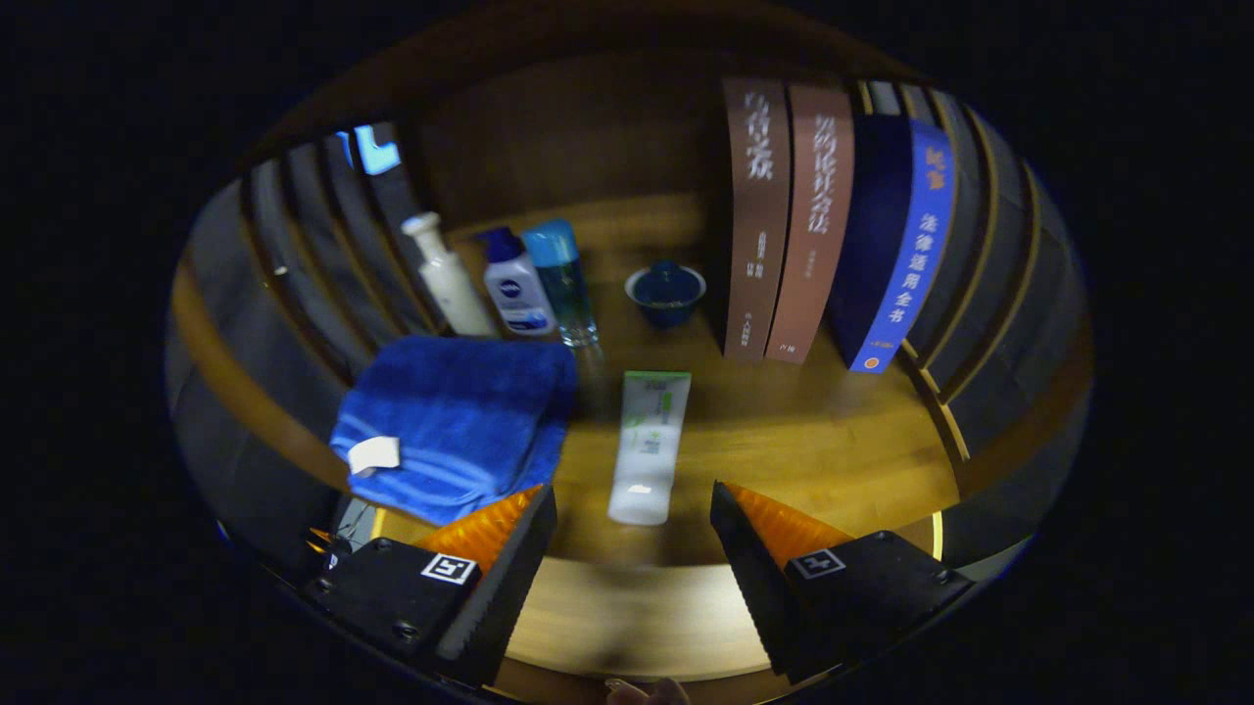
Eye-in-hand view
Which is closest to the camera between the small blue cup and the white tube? The white tube
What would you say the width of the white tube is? About 42 millimeters
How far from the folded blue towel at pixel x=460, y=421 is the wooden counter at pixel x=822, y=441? About 254 millimeters
